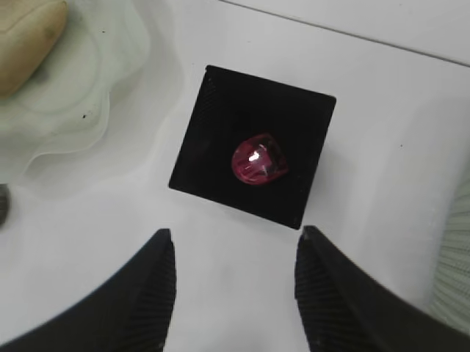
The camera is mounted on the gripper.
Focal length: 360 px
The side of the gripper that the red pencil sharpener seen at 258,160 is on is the right.
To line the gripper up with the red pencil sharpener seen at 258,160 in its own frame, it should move 2.0 cm to the right and 2.6 cm down.
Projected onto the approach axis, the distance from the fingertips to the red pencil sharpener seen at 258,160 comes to 12.0 cm.
